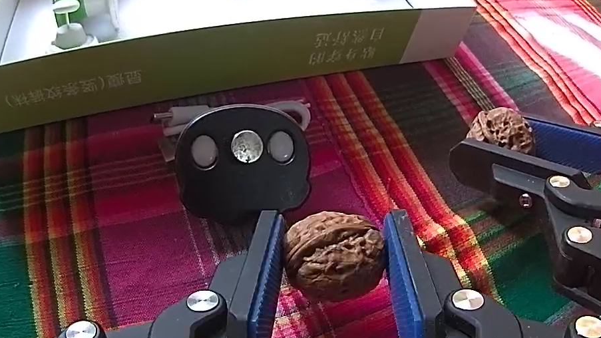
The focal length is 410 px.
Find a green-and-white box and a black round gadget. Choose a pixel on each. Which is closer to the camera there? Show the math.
Green-and-white box: pixel (253, 24), depth ≈ 14.9 cm
Black round gadget: pixel (241, 159), depth ≈ 12.6 cm
Compare the depths: 12.6 < 14.9
Closer: black round gadget
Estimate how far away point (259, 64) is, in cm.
16.7
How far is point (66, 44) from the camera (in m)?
0.148
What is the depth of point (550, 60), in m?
0.244
